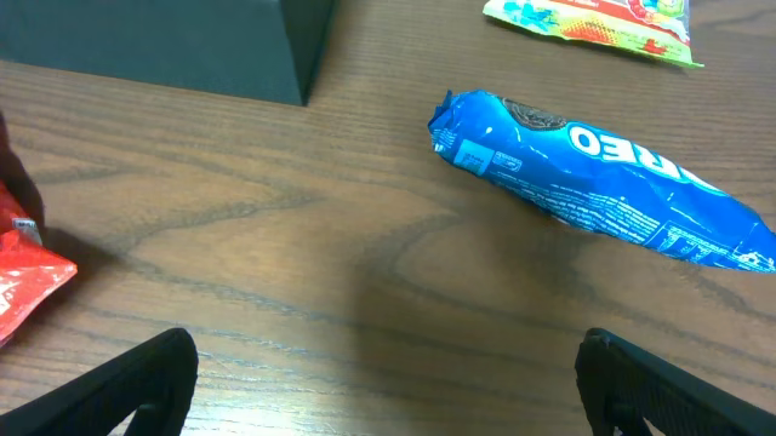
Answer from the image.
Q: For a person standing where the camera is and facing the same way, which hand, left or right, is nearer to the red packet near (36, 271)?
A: Left.
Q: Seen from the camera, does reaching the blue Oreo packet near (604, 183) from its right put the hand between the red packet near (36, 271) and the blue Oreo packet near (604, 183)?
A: No.
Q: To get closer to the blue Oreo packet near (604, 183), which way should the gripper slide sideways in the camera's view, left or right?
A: Right.
